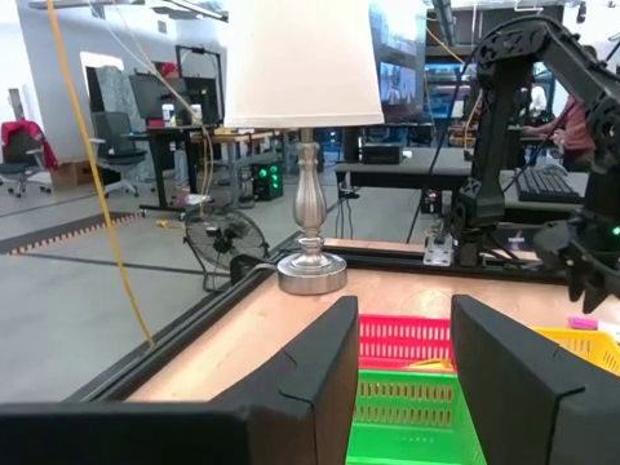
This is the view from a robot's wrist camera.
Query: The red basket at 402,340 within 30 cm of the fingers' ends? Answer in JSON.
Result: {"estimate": false}
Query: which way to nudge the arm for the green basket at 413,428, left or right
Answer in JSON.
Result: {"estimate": "right"}
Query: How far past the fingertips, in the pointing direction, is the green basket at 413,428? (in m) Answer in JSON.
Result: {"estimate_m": 0.225}
